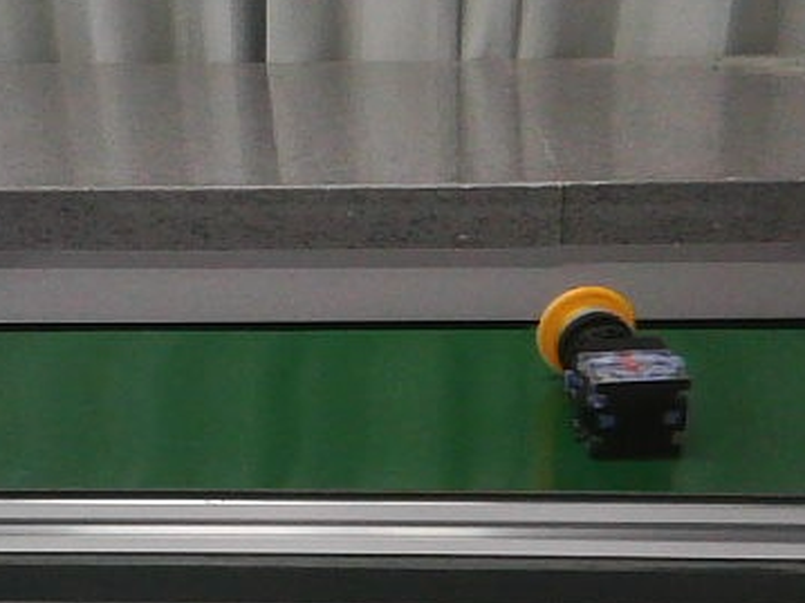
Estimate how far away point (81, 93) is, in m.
1.320
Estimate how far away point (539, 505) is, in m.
0.356
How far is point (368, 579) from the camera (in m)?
0.434
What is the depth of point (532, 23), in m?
1.206
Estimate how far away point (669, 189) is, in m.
0.639
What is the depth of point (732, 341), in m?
0.466
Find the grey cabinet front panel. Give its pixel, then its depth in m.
(660, 292), 0.680 m
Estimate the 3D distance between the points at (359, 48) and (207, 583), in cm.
96.1
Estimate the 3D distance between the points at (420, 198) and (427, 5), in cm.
64.3
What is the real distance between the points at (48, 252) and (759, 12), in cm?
91.7
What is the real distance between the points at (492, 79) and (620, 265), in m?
0.614
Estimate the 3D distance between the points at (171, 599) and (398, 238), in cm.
31.6
